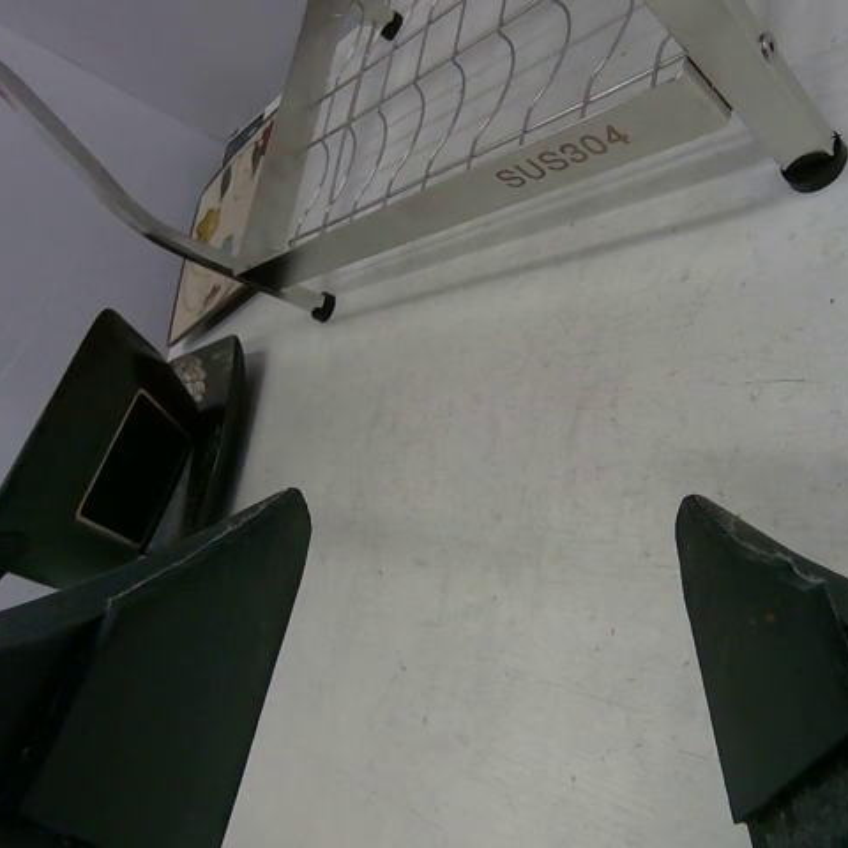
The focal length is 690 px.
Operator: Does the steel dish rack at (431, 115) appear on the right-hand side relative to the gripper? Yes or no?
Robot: No.
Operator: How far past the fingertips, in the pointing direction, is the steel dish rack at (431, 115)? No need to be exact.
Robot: 16 inches.
